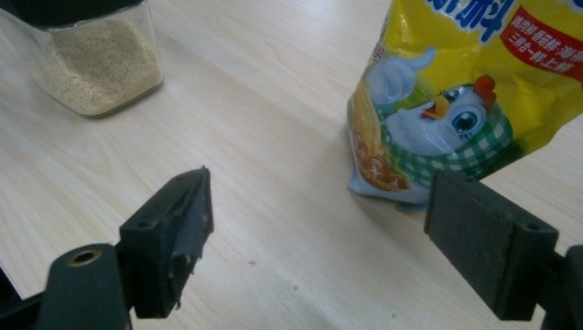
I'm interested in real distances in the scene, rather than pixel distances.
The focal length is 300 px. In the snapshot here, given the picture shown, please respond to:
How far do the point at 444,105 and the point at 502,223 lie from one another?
0.262 ft

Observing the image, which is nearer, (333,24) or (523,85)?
(523,85)

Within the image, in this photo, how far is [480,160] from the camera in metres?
0.126

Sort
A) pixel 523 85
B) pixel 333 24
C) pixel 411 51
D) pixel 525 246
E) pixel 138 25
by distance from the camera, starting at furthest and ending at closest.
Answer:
pixel 333 24 > pixel 138 25 > pixel 411 51 > pixel 523 85 > pixel 525 246

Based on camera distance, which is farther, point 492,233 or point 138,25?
point 138,25

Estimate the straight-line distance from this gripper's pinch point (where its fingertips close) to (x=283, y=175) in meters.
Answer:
0.087

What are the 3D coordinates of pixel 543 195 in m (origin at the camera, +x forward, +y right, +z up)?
(0.217, 0.185, -0.023)

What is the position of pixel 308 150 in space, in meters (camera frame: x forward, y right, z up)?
(0.216, 0.013, 0.010)

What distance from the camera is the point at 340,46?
1.059ft

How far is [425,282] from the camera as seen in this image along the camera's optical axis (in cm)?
16.4

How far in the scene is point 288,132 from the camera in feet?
0.740

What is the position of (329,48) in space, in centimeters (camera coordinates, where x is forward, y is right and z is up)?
(31.7, 4.1, 12.3)

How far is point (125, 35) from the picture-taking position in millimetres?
192

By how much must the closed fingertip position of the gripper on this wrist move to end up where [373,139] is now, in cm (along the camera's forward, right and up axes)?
(5.1, 3.6, 2.0)

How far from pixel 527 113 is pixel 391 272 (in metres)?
0.102

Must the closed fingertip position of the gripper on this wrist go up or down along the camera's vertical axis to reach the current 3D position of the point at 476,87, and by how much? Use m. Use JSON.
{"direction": "up", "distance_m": 0.039}

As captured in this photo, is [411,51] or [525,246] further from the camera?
[411,51]

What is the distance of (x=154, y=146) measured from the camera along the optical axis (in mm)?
201

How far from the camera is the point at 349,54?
0.314 metres

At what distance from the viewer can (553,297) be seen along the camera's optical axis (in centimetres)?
6.2

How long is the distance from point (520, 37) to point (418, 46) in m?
0.043

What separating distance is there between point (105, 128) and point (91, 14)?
0.072 meters

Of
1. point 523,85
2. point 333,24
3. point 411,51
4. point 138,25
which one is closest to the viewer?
point 523,85

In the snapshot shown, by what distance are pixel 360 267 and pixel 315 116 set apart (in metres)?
0.125

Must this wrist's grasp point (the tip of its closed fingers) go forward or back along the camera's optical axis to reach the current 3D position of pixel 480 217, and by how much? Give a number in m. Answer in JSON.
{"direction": "back", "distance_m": 0.037}

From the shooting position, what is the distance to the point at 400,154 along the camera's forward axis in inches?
5.91

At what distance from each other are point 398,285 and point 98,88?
22.3 cm
